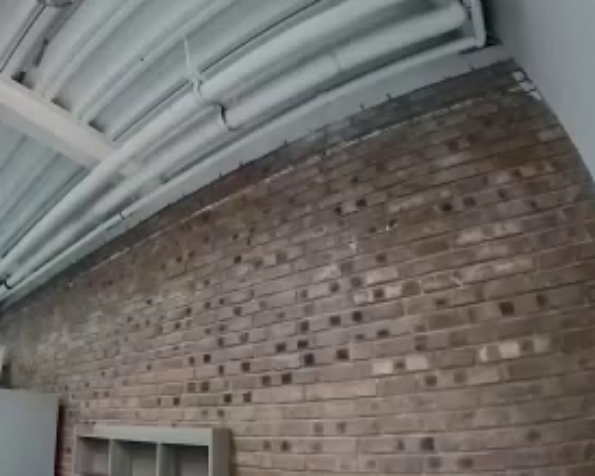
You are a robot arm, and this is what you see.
* **the surface at (252, 155) range from camera (m):** 1.67
* **est. distance the surface at (90, 270) to the surface at (194, 255) (m):** 0.96
* **distance camera to the surface at (398, 253) (m):** 1.19
* **the surface at (90, 270) depth estimate (m):** 1.93
* **extra camera distance the surface at (194, 255) compared to the surface at (205, 422) (m):** 0.44
* **estimated 3D distance, the surface at (239, 92) to the surface at (252, 155) (m):** 0.33
* **lens-to-surface at (239, 92) distance (m):** 1.42
